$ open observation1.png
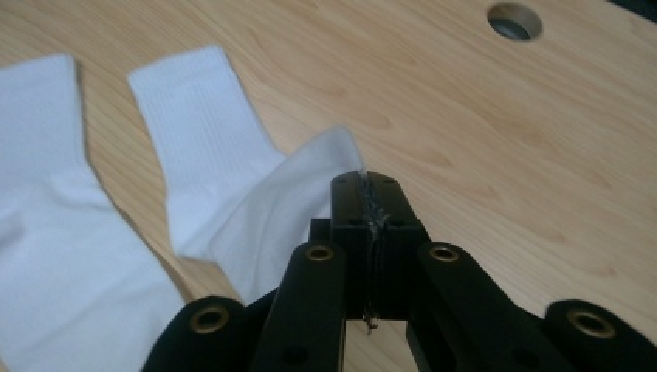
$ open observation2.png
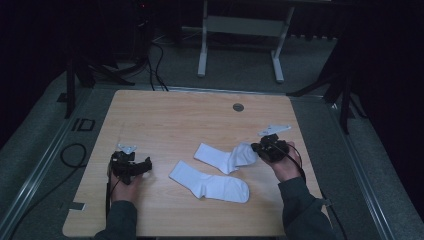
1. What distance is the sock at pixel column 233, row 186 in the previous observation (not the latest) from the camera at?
21.6 centimetres
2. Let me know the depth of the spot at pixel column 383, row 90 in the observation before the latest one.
25.7 centimetres
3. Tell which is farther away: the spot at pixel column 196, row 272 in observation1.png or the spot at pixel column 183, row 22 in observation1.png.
the spot at pixel column 183, row 22 in observation1.png
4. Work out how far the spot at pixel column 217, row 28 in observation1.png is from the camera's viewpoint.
27.2 centimetres
